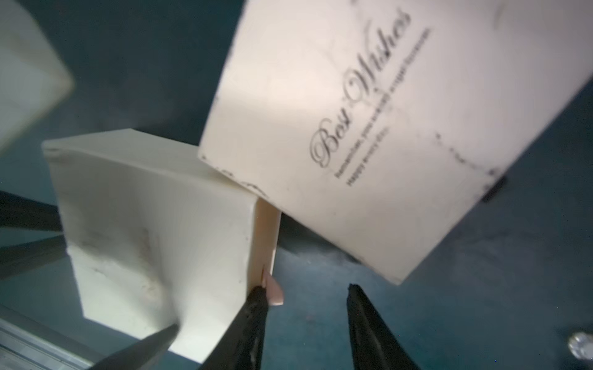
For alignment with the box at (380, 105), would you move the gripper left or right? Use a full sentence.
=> Aligning the TCP with the box at (380, 105) requires a shift to the right.
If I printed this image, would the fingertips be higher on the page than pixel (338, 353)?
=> Yes.
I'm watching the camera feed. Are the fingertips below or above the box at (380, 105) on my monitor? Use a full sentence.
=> The fingertips appear below the box at (380, 105) in the photo.
